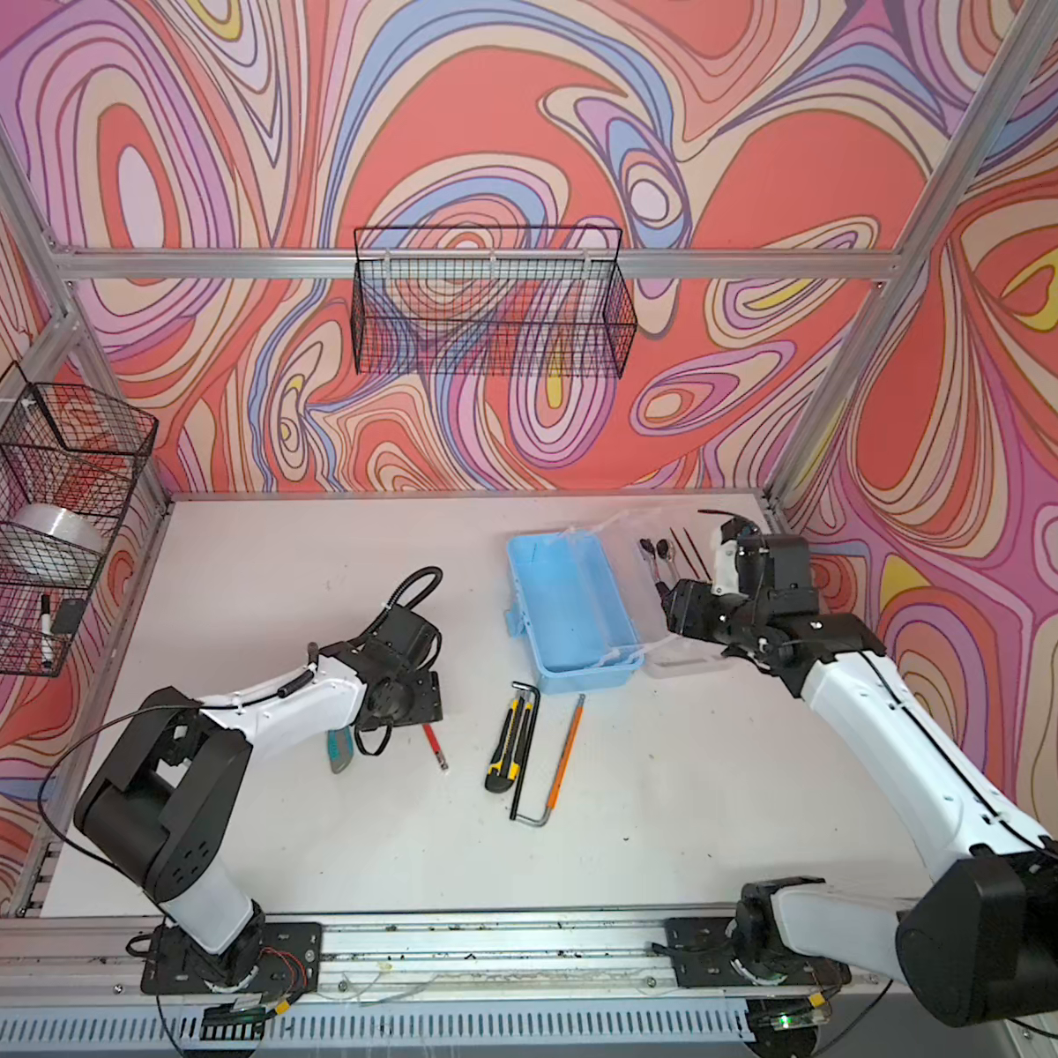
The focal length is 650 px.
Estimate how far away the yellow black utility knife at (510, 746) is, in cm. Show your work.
Physical size ≈ 13.8 cm
Opposite edges: (497, 793), (524, 699)
Size in the image = √((524 - 497)² + (793 - 699)²) = 98 px
Distance from the camera = focal length × physical size / size in the image = 650 × 13.8 / 98 = 91.5 cm
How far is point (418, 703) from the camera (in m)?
0.828
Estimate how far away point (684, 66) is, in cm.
78.0
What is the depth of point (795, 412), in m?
1.153
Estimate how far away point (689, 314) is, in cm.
102.0
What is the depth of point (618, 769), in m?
0.904
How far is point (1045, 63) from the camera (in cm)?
73.3
